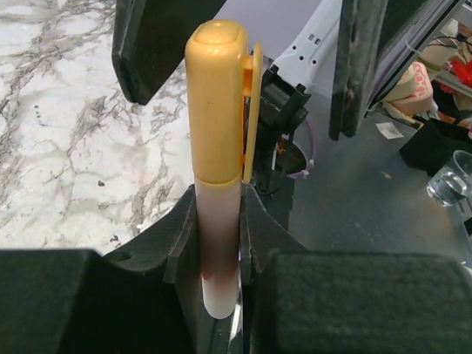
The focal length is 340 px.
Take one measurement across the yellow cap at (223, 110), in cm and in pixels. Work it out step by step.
Actual size: about 4.4 cm
Edge pixels: (223, 20), (223, 184)
Apparent size = 184 - 20 = 164 px
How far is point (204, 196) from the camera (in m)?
0.102
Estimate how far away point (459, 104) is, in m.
1.456
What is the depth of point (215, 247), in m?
0.114
